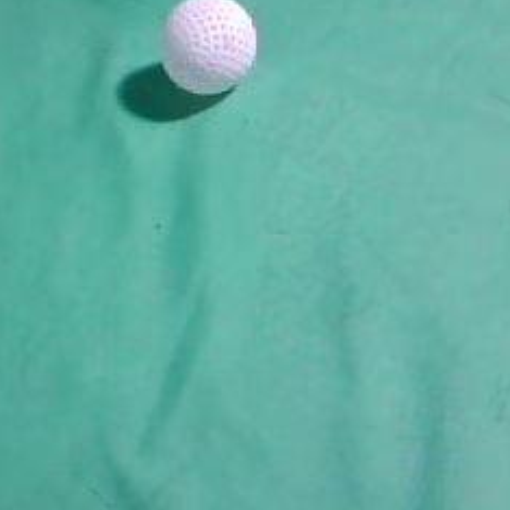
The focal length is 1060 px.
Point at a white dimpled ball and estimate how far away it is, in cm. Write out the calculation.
Position in the image: (211, 33)
Endpoints: (163, 44), (255, 44)
Size in the image = 255 - 163 = 92 px
True size ≈ 3.7 cm
Depth = focal length * true size / size in the image = 1060 * 3.7 / 92 = 42.6 cm
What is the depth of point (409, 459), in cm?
33.0
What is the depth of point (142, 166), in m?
0.441
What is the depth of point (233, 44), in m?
0.428
